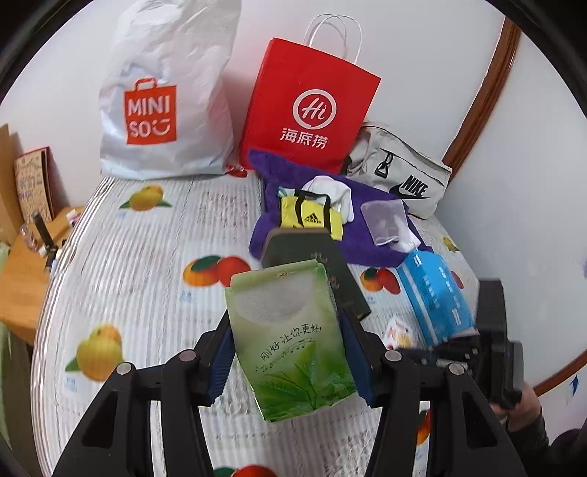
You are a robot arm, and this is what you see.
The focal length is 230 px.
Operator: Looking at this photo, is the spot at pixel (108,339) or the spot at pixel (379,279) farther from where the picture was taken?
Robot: The spot at pixel (379,279)
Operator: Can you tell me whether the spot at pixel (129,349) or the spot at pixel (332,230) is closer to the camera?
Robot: The spot at pixel (129,349)
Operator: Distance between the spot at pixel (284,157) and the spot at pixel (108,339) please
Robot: About 16.8 inches
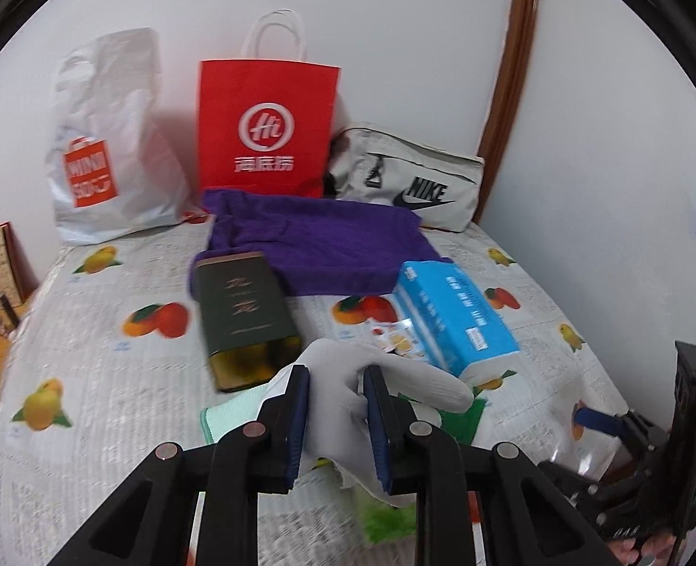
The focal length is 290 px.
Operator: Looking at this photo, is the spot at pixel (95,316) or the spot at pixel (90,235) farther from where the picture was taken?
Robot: The spot at pixel (90,235)
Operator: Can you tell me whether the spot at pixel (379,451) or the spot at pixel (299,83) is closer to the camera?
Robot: The spot at pixel (379,451)
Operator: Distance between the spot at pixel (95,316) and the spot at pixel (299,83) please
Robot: About 17.5 inches
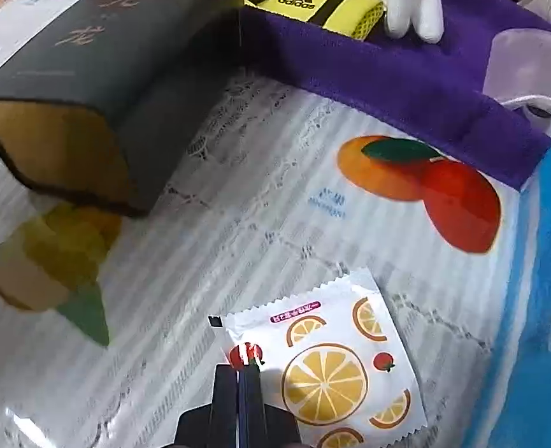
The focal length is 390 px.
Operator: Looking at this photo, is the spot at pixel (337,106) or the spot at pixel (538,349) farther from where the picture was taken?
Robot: The spot at pixel (337,106)
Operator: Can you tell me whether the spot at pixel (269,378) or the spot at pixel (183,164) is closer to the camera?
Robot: The spot at pixel (269,378)
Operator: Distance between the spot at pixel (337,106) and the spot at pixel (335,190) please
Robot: About 2.3 inches
